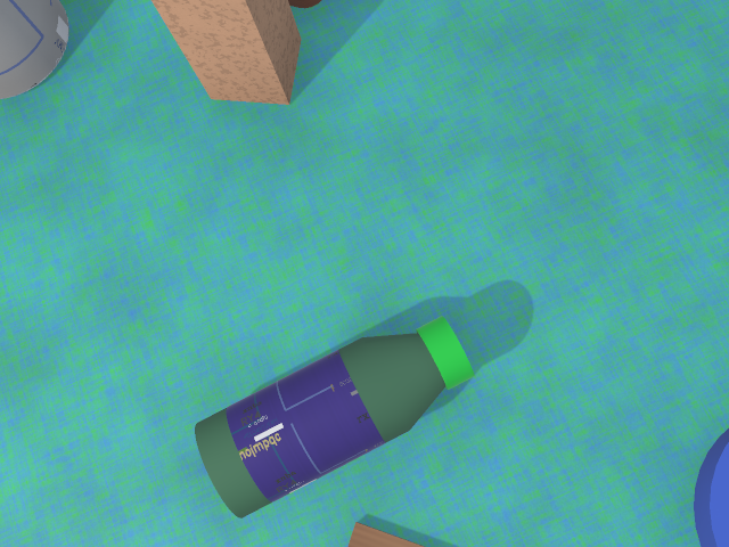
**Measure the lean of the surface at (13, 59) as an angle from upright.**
0°

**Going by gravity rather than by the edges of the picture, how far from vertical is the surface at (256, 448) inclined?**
82°

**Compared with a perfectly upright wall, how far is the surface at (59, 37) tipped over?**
0°

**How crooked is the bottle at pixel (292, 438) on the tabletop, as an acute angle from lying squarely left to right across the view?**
27°

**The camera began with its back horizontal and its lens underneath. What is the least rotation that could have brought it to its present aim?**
18°

